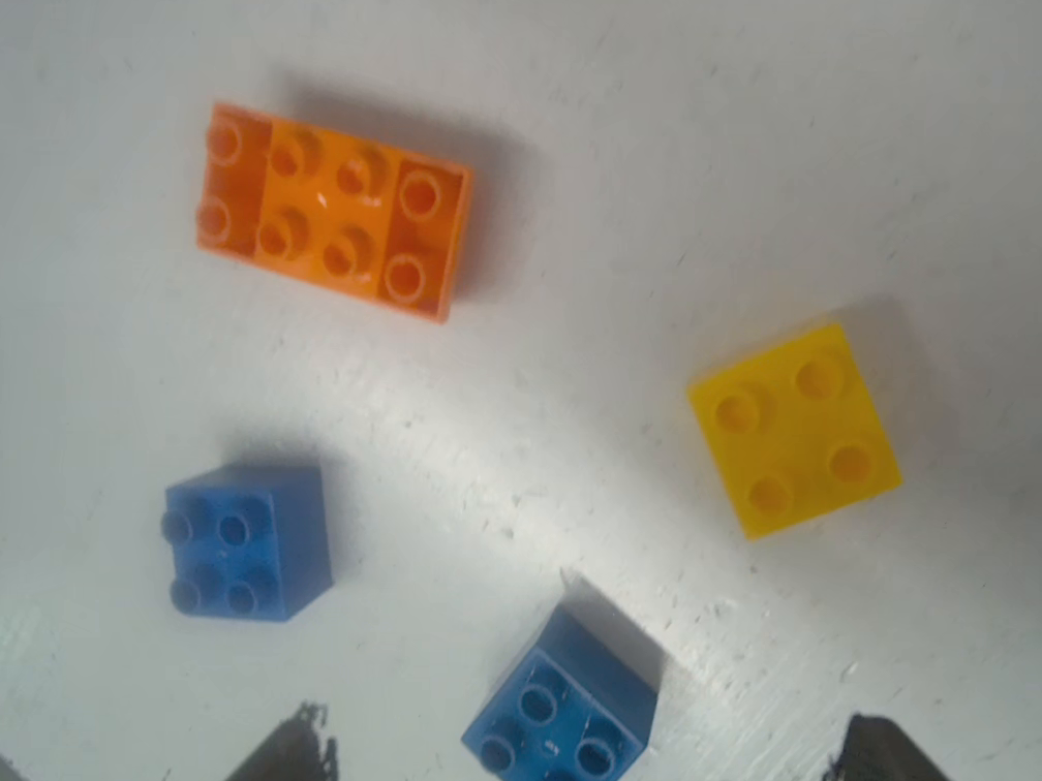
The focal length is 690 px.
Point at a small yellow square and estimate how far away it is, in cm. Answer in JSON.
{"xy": [789, 418], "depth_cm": 12.9}
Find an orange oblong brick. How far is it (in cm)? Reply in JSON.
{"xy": [334, 208], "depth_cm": 14.9}
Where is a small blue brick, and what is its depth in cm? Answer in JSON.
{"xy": [244, 518], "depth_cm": 15.9}
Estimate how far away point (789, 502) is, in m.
0.129
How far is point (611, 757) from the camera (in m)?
0.143
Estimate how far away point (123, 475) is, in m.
0.195
